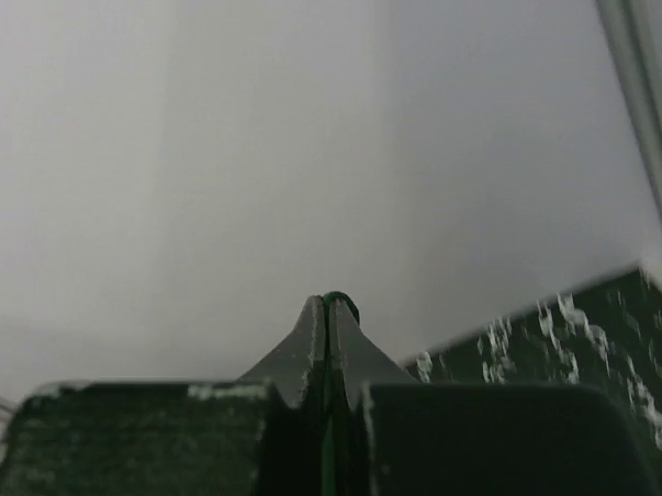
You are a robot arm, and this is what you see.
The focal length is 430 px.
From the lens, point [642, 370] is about 552 millimetres away.
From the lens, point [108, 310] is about 707 millimetres away.
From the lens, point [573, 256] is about 647 millimetres away.
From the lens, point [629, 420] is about 525 millimetres away.
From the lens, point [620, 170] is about 554 millimetres away.
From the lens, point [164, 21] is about 442 millimetres away.
